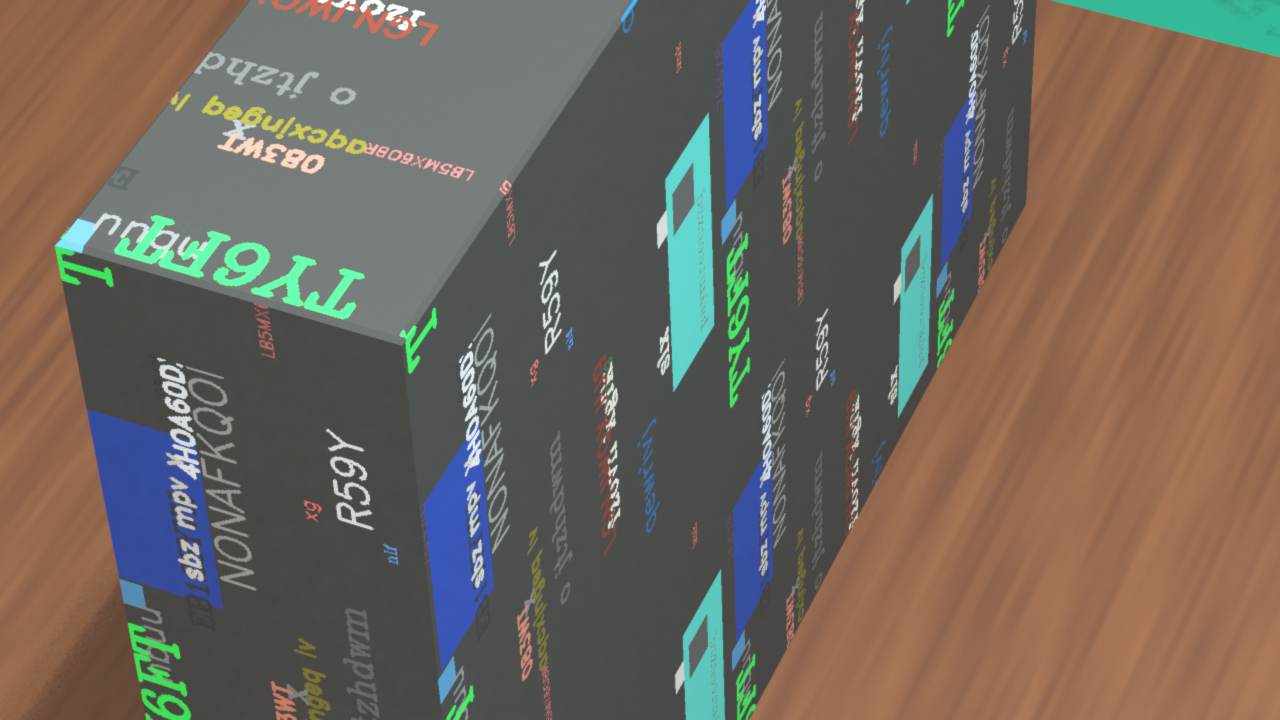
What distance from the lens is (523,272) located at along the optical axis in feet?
1.840

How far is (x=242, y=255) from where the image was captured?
0.537m

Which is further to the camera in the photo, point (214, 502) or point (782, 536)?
point (782, 536)

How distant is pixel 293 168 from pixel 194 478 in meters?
0.051

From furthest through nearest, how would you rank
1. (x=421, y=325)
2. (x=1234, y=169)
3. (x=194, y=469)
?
(x=1234, y=169), (x=194, y=469), (x=421, y=325)

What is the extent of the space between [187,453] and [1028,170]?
1.126 ft

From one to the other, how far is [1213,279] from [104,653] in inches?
10.10

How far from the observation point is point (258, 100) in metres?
0.561

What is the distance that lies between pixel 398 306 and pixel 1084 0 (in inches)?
74.48

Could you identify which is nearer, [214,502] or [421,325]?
[421,325]

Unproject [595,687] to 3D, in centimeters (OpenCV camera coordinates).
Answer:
(-0.8, 5.6, 64.8)

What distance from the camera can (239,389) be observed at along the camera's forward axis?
545 millimetres

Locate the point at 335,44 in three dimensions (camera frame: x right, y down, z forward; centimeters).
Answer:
(-4.6, -4.7, 56.9)

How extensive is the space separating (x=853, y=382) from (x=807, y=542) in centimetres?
3.3

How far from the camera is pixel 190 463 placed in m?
0.562

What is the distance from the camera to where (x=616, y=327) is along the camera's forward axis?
1.994ft

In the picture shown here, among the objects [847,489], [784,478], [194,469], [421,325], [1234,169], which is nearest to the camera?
[421,325]

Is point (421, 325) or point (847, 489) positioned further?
point (847, 489)

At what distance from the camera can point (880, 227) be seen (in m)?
0.742

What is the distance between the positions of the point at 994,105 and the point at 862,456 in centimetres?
8.3

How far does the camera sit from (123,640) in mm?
769

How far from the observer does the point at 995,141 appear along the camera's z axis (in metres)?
0.810

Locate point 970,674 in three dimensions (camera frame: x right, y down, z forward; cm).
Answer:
(6.6, 6.3, 75.5)
